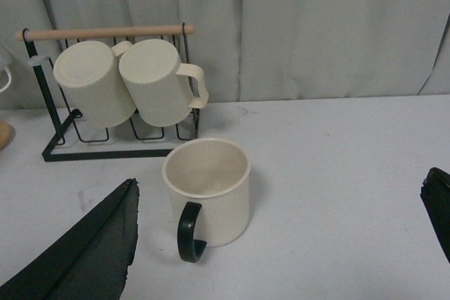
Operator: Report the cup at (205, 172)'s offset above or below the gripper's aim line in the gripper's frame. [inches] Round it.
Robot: 9 in down
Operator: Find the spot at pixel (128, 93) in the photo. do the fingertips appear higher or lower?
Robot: lower
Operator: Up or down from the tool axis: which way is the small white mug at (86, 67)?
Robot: down
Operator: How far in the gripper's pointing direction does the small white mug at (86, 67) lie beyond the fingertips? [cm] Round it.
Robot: ~31 cm
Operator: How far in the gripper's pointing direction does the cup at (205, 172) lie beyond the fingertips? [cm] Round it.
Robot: ~25 cm
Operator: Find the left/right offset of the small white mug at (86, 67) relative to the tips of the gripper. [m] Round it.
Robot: 0.19 m left
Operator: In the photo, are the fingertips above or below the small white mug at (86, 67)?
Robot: below
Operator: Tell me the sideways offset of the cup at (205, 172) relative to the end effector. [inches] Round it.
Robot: 2 in left
